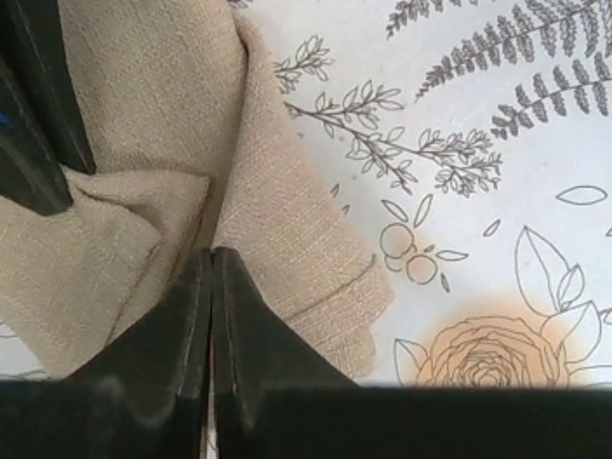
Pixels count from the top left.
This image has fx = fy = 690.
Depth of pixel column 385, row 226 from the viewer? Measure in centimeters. Somewhere near 19.1 centimeters.
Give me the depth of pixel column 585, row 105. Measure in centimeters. Around 18.5 centimeters.
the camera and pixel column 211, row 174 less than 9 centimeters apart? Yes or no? no
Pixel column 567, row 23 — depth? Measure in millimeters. The depth is 180 millimeters.
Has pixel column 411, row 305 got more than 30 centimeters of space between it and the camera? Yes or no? no
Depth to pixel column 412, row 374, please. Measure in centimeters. Estimated at 20.0 centimeters.
